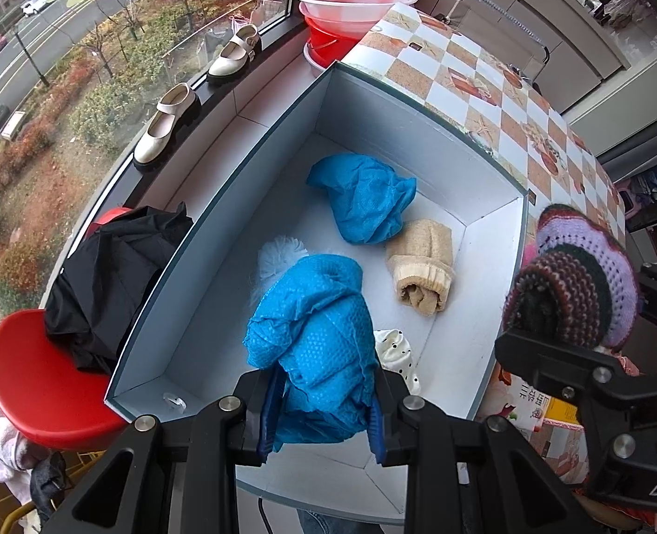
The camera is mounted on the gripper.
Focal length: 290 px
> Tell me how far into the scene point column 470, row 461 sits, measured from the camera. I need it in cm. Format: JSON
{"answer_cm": 6.0}
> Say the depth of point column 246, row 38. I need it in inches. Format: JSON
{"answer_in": 24.7}
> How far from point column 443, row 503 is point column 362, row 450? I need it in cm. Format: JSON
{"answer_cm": 21.6}
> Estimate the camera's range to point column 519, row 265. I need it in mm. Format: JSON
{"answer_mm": 188}
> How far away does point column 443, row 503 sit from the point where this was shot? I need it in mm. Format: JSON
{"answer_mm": 40}
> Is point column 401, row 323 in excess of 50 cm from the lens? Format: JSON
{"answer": false}
